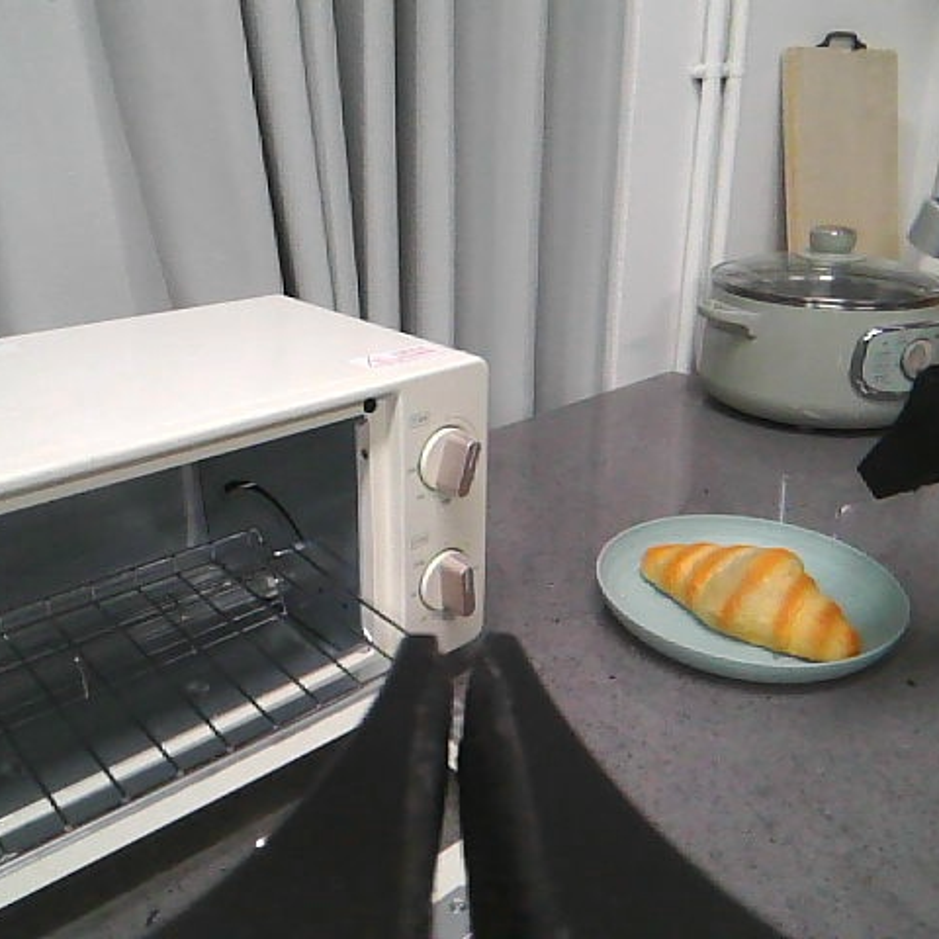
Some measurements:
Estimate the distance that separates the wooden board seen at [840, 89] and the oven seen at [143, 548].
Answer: 104.6cm.
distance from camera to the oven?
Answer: 60.9cm.
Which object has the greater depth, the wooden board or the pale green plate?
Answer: The wooden board.
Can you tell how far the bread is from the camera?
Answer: 60.7cm.
